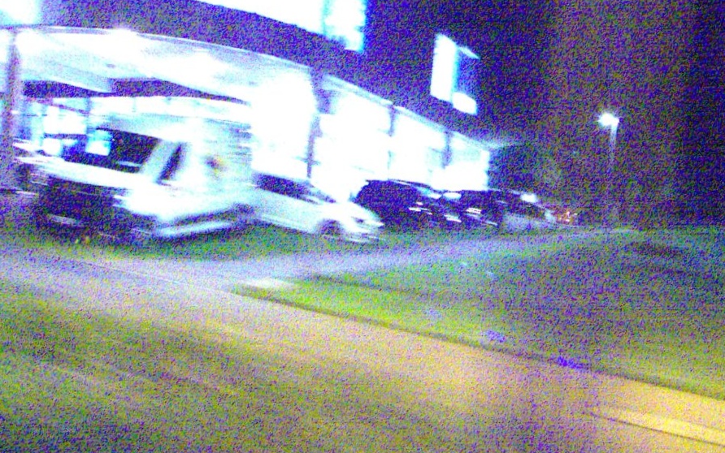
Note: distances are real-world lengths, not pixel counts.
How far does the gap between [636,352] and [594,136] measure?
6.31 metres

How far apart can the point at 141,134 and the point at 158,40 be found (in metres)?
8.87

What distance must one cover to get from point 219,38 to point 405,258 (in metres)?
9.26

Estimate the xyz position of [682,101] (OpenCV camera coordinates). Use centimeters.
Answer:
(1350, -510, 3301)

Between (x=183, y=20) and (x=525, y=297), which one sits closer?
(x=525, y=297)

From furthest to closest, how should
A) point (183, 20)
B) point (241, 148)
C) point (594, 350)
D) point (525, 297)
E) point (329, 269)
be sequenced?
point (183, 20) > point (241, 148) > point (329, 269) > point (525, 297) > point (594, 350)

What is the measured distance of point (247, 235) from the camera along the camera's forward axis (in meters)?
19.2

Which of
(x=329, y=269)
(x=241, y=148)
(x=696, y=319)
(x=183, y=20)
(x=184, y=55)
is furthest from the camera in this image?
(x=184, y=55)

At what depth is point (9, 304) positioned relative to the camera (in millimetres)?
6936

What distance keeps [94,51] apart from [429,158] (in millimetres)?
28095

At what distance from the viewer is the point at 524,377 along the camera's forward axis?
7.19 meters

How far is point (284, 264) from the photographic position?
49.6ft

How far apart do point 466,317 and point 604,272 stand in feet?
23.7

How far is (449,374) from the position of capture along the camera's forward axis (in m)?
6.94

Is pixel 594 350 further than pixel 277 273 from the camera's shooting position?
No

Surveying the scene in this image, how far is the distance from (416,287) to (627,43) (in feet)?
30.9

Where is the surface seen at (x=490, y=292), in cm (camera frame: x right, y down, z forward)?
(194, 96, 1194)

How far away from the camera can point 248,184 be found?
18.2 m

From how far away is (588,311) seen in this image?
286 cm

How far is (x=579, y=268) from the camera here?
2.87 m

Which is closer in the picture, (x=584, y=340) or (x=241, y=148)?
(x=584, y=340)

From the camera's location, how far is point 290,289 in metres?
11.2

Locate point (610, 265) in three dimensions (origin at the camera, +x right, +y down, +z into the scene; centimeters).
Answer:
(92, 14, 290)
